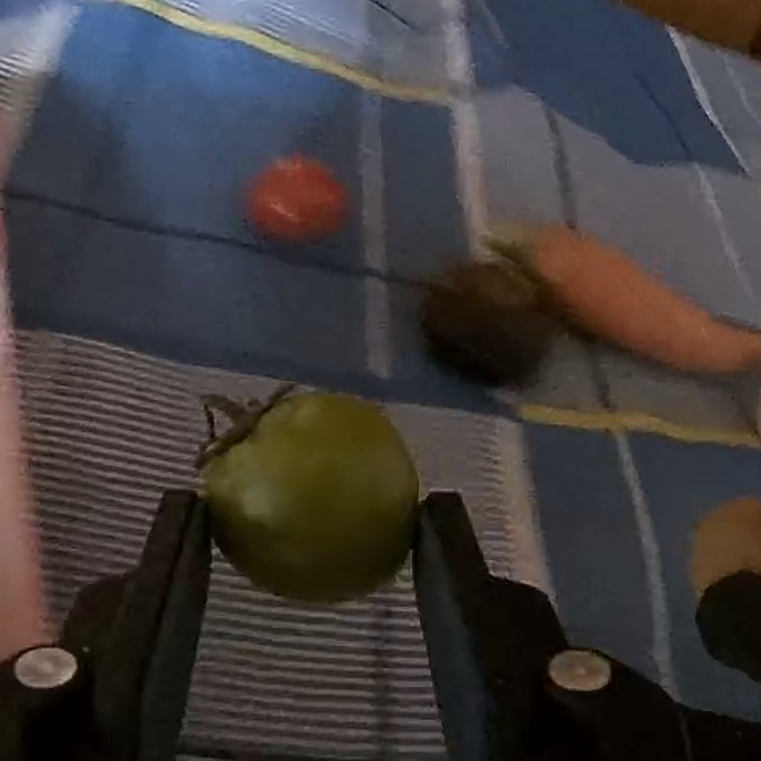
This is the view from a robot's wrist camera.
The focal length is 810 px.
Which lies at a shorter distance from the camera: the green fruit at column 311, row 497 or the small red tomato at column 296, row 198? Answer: the green fruit
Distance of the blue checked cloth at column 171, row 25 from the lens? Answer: 31.0 cm
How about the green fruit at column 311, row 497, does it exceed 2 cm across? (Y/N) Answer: Y
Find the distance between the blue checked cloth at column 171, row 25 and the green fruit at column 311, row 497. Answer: 24.8 cm
